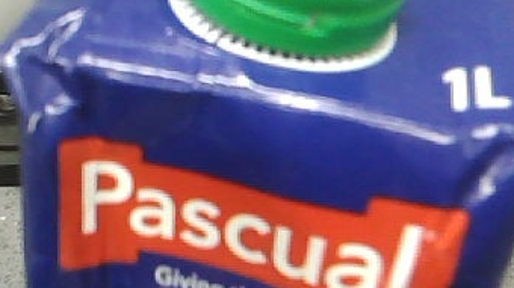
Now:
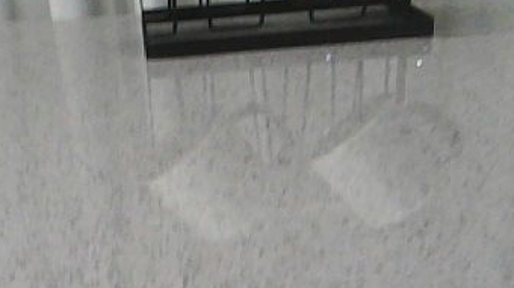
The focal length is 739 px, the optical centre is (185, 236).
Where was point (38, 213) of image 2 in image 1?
out of view
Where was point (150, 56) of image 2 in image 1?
out of view
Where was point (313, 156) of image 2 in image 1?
out of view
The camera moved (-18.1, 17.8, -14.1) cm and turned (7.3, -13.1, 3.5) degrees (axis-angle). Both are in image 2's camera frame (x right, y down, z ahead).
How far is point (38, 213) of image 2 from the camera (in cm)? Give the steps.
In image 1: out of view, so can't triangulate
Depth by eye ≈ 34.6 cm
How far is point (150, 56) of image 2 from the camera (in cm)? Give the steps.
In image 1: out of view, so can't triangulate
Depth by eye ≈ 58.4 cm
